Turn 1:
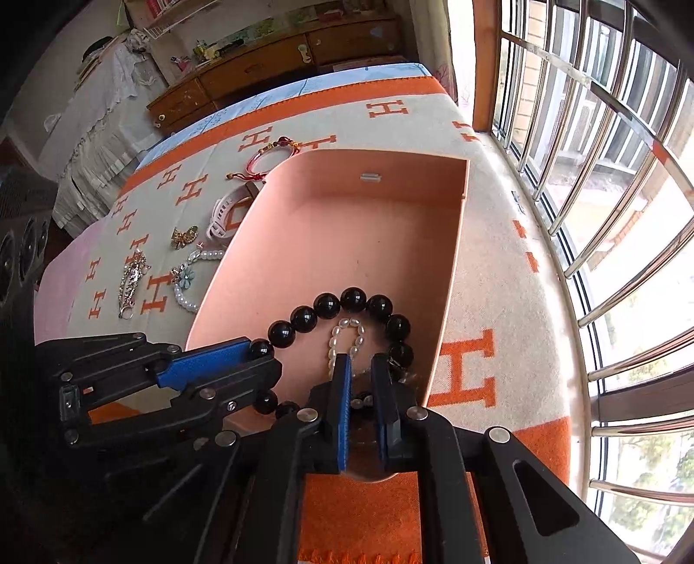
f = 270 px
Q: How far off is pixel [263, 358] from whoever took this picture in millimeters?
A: ~128 millimeters
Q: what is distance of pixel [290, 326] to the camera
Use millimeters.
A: ~156 millimeters
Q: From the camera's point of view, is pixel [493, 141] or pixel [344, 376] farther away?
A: pixel [493, 141]
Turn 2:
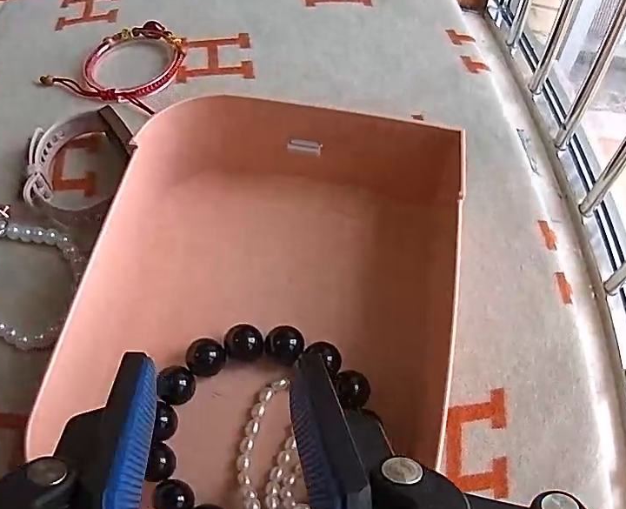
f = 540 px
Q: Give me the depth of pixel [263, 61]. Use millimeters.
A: ~303 millimeters
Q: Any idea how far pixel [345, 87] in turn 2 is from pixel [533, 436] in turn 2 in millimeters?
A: ~207 millimeters
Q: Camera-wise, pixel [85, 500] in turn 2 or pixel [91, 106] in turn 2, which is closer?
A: pixel [85, 500] in turn 2
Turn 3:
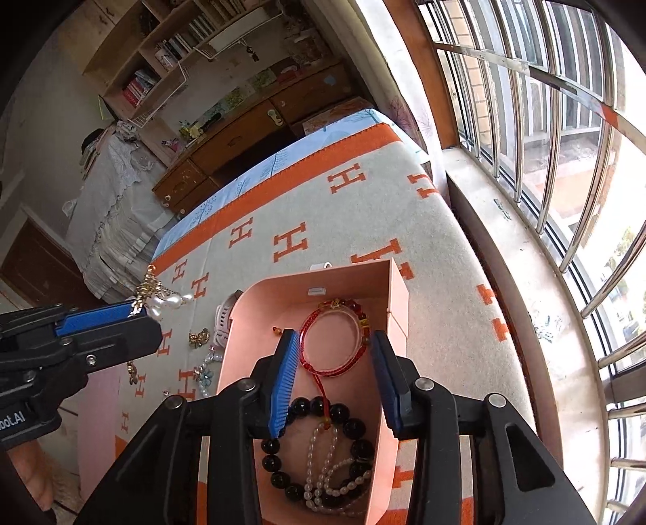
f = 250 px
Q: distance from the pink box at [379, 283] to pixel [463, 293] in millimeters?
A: ~65 millimeters
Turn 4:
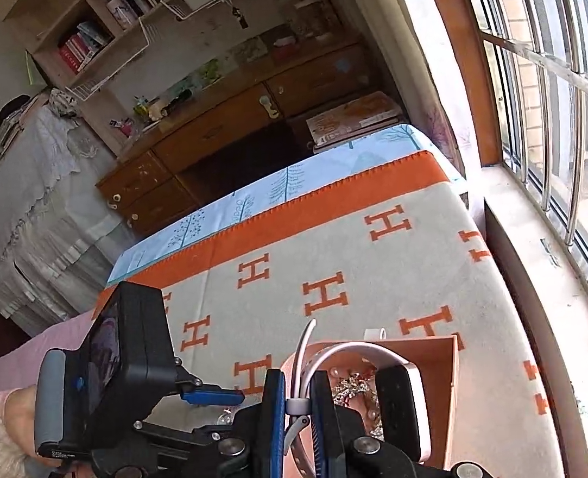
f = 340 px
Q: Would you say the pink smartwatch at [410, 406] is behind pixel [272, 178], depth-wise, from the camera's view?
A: no
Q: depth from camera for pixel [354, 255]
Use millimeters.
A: ~371 millimeters
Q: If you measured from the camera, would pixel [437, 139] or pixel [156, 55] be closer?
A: pixel [437, 139]
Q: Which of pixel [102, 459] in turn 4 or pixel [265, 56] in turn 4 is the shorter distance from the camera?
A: pixel [102, 459] in turn 4
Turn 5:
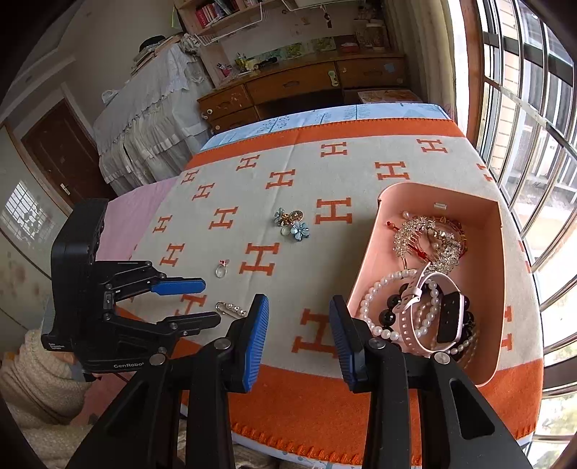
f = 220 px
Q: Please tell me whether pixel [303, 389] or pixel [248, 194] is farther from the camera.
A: pixel [248, 194]
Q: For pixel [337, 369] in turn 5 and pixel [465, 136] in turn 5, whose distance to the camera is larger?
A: pixel [465, 136] in turn 5
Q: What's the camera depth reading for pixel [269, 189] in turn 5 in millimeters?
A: ~344 millimeters
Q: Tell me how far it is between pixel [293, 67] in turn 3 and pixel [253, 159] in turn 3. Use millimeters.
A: ~619 millimeters
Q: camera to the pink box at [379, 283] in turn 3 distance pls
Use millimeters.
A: ~169 millimeters
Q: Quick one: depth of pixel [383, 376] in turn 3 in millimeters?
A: ~89 millimeters
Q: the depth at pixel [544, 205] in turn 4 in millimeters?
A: ~652 millimeters
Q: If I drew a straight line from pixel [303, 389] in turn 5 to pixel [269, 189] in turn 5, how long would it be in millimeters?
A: ~285 millimeters
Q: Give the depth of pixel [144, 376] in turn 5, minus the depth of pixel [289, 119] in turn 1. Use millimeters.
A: -246 millimeters
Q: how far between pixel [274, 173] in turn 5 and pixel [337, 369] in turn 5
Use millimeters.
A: ~314 millimeters
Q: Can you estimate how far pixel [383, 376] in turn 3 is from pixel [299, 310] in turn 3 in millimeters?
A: ~137 millimeters
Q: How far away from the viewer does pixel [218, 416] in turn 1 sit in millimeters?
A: ~86 millimeters
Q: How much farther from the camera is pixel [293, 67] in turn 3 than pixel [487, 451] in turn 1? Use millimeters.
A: 931 millimeters
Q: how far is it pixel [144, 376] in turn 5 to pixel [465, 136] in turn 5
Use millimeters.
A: ~515 millimeters
